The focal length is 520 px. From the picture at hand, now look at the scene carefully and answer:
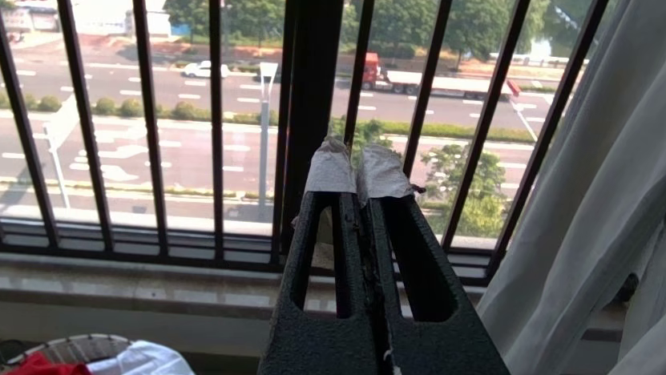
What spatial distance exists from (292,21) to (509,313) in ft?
1.86

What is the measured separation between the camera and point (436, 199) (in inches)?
44.86

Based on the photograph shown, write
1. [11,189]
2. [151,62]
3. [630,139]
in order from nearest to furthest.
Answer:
[630,139] → [151,62] → [11,189]

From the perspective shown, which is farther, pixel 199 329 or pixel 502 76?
pixel 199 329

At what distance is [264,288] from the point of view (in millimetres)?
1190

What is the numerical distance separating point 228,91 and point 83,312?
62.2 cm

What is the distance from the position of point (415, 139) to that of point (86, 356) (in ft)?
2.48

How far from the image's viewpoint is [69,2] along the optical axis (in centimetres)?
84.2

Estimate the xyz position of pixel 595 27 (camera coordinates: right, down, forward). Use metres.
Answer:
(0.431, -0.263, 0.870)

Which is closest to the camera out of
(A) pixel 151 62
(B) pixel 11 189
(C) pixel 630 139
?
(C) pixel 630 139

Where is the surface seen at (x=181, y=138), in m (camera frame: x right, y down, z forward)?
(-0.304, -0.099, 1.036)

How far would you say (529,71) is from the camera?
0.95 m

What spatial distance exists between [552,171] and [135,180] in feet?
2.74

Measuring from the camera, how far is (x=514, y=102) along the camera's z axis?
98.5 cm

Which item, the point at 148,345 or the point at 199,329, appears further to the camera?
the point at 199,329

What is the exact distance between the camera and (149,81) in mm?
927

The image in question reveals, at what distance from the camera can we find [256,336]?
1.21 metres

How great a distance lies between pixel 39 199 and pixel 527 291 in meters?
0.96

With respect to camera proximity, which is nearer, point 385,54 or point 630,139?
point 630,139

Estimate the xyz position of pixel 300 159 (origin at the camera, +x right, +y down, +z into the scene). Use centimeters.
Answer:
(-6.6, -5.6, 104.8)

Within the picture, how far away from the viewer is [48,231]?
1.13 m

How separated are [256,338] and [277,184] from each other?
379 millimetres

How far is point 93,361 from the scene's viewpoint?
3.271ft
